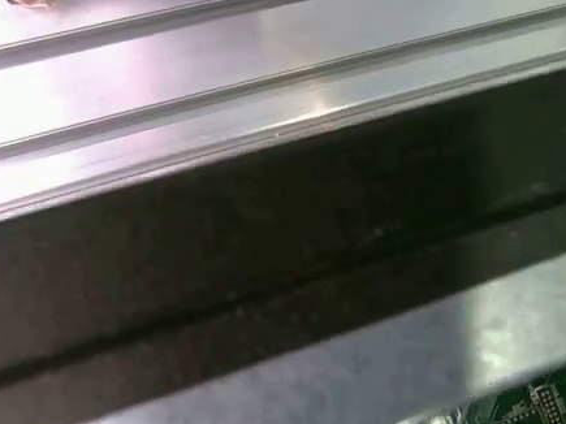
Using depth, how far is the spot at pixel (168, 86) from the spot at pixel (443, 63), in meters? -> 0.119
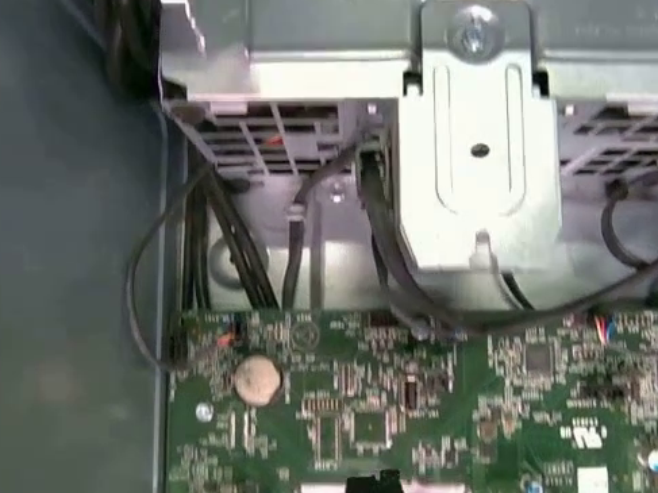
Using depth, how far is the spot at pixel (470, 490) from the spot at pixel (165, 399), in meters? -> 0.138
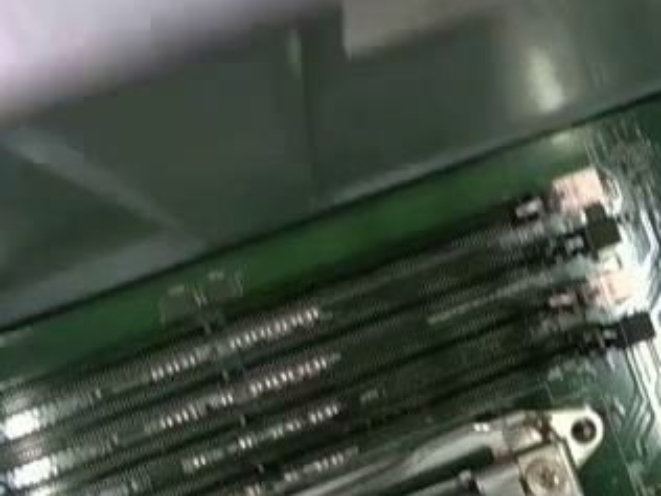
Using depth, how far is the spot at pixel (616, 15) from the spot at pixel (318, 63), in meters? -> 0.043
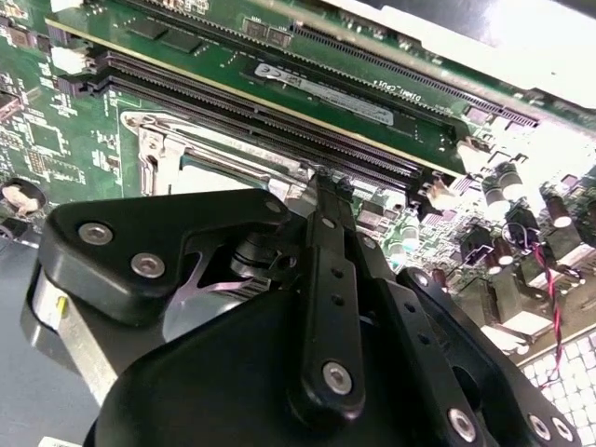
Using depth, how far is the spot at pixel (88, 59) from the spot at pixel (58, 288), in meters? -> 0.097
